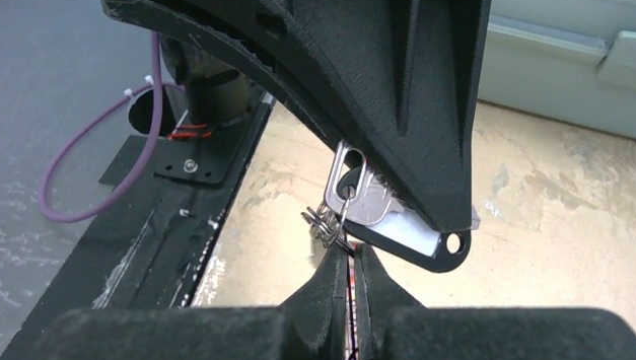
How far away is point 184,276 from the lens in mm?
383

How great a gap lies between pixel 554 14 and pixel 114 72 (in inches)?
19.72

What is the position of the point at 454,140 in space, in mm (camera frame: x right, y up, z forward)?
(41, 12, 127)

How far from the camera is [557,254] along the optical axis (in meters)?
0.39

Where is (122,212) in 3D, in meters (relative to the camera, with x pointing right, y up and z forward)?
(-0.178, -0.029, 0.420)

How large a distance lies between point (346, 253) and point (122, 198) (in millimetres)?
355

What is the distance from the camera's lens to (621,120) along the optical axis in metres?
0.46

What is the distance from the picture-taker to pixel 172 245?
401 mm

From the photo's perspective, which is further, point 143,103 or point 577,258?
point 143,103

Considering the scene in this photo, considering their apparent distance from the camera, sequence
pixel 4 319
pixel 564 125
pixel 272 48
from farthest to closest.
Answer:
1. pixel 564 125
2. pixel 4 319
3. pixel 272 48

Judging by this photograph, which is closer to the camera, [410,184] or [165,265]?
[410,184]

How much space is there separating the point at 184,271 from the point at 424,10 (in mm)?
325

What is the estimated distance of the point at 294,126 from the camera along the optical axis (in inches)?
19.63

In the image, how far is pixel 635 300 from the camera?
358mm

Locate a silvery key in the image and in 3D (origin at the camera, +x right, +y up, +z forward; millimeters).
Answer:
[366, 201], at (14, -6, 124)

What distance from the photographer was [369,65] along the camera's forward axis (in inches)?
4.64

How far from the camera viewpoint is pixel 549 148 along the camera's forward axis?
1.549 ft

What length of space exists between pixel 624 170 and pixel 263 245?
39.1cm
